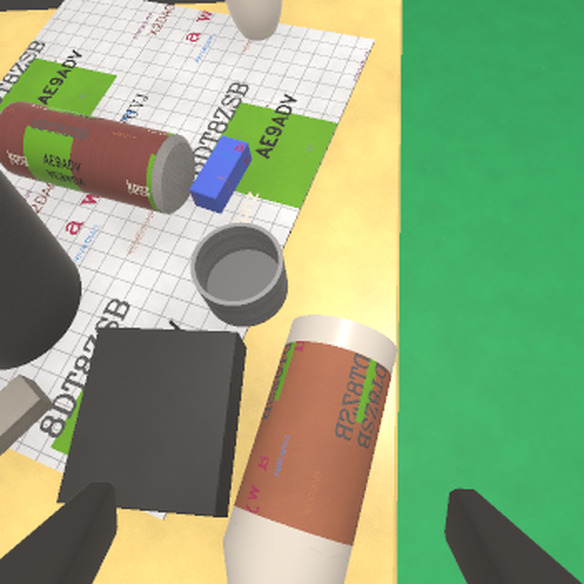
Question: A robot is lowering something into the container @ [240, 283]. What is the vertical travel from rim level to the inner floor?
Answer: Approx. 1.1 inches.

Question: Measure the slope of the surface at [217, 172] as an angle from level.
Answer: Approx. 1°.

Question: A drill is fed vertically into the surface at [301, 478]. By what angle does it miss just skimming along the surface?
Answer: Approx. 88°.

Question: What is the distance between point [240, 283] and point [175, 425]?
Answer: Approx. 3.9 inches.

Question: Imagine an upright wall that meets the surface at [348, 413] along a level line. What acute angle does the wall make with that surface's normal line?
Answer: Approx. 27°.

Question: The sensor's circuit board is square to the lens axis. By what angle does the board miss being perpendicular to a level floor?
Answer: Approx. 64°.

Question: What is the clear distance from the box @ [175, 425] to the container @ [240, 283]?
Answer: Approx. 0.5 inches.

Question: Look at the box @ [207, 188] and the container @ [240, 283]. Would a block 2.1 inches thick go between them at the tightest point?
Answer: Nope.

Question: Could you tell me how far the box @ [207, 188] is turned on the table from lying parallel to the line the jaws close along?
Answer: Approx. 66°.

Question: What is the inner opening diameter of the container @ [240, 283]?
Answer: Approx. 2.0 inches.

